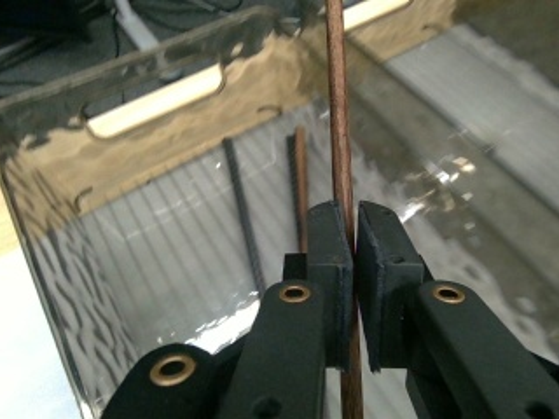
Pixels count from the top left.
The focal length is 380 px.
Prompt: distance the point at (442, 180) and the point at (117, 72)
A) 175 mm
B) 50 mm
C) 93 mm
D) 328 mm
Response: A)

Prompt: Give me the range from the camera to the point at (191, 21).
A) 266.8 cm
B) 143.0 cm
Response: B)

